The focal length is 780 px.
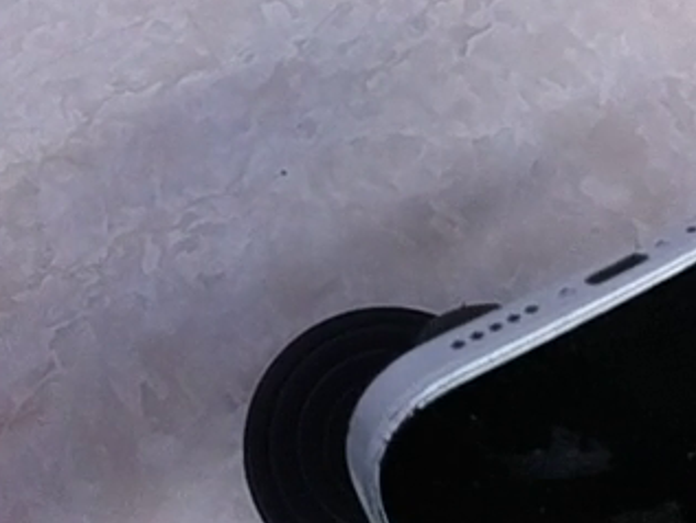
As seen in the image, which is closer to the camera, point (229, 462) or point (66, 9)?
point (229, 462)

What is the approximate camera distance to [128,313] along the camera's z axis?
31.3 cm

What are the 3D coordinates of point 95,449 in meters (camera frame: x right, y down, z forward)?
(-0.100, 0.074, 0.290)

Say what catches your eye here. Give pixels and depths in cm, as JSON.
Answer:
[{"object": "phone stand", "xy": [306, 440], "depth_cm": 28.6}]

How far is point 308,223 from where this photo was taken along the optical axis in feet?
1.096

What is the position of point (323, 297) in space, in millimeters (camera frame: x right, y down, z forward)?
(-10, 15, 321)

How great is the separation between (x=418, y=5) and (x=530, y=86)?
0.240 feet

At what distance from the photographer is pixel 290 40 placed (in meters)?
0.373

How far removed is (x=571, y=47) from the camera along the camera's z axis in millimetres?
384

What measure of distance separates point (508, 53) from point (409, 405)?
0.331 meters

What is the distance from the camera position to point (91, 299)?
313mm

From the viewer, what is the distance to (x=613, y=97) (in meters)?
0.373

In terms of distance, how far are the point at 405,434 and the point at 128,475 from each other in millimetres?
235

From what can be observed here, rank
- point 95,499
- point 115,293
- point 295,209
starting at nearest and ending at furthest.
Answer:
point 95,499
point 115,293
point 295,209

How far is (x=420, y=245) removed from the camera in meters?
0.334

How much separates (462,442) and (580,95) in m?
0.323

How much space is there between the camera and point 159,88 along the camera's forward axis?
1.169ft

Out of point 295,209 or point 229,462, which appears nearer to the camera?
point 229,462
